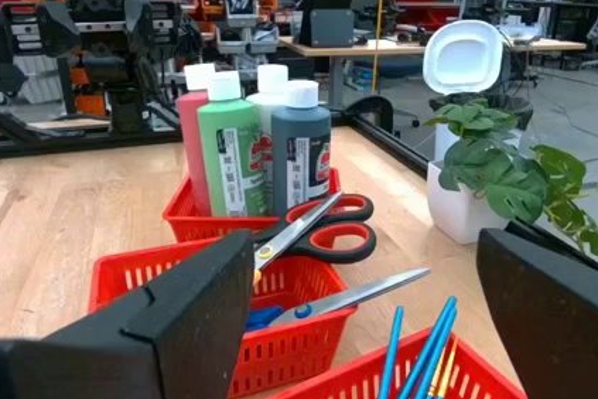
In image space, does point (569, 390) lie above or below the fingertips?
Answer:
Below.
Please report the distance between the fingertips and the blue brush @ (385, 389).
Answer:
14.5 cm.
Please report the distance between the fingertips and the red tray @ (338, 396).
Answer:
14.9 cm.
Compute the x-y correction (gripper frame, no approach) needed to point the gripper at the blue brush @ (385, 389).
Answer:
Right: 2.1 cm, down: 12.3 cm.
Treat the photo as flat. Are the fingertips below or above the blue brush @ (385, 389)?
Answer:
Above.
